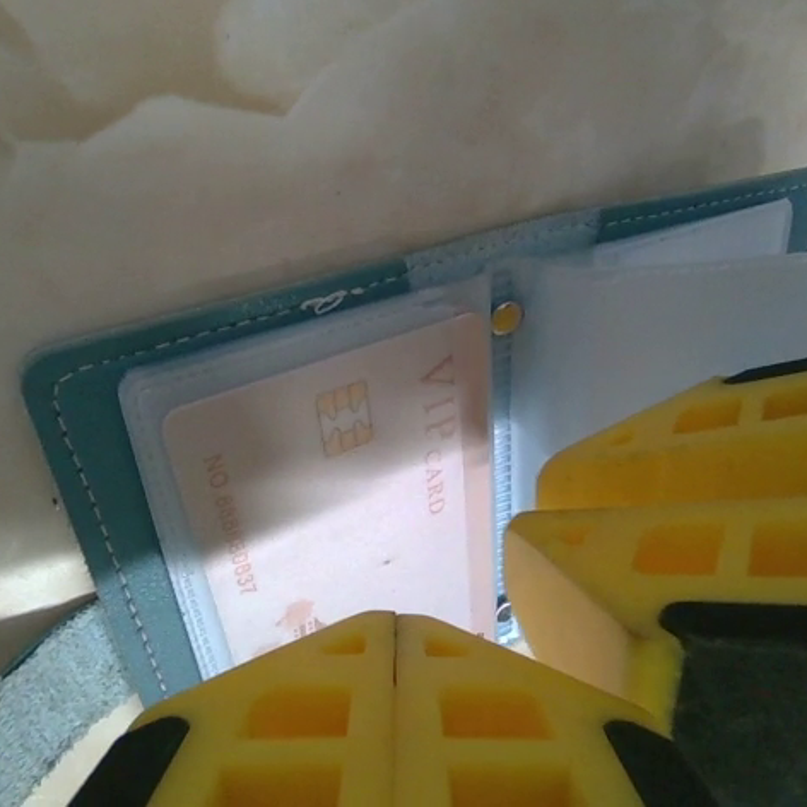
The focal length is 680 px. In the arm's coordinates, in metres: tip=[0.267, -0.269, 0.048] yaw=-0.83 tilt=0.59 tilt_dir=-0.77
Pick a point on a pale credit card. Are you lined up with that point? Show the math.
Pale credit card: at (330, 477)
Where the gripper would land: (310, 552)
Gap right in the image ≈ 0.004 m
Gap up in the image ≈ 0.013 m
Image right, in the arm's axes = (cos(yaw), sin(yaw)) = (cos(-0.83), sin(-0.83)) = (0.675, -0.738)
Image up, in the arm's axes = (-sin(yaw), cos(yaw)) = (0.738, 0.675)
Move = gap right * image right + gap up * image up = 0.004 * (0.675, -0.738) + 0.013 * (0.738, 0.675) = (0.012, 0.006) m
New position = tip + move = (0.267, -0.269) + (0.012, 0.006) = (0.279, -0.263) m
Length of the move = sqrt(0.012^2 + 0.006^2) = 0.013 m
Lined up (within 0.02 m)? 0.013 < 0.02, so yes
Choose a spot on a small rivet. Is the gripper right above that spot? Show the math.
Small rivet: at (506, 318)
Where the gripper would land: (310, 552)
Gap right in the image ≈ 0.042 m
Gap up in the image ≈ 0.034 m
Image right, in the arm's axes = (cos(yaw), sin(yaw)) = (cos(-0.83), sin(-0.83)) = (0.675, -0.738)
Image up, in the arm's axes = (-sin(yaw), cos(yaw)) = (0.738, 0.675)
Move = gap right * image right + gap up * image up = 0.042 * (0.675, -0.738) + 0.034 * (0.738, 0.675) = (0.053, -0.008) m
New position = tip + move = (0.267, -0.269) + (0.053, -0.008) = (0.320, -0.277) m
Length of the move = sqrt(0.053^2 + (-0.008)^2) = 0.054 m
Lined up (within 0.02 m)? 0.054 >= 0.02, so no
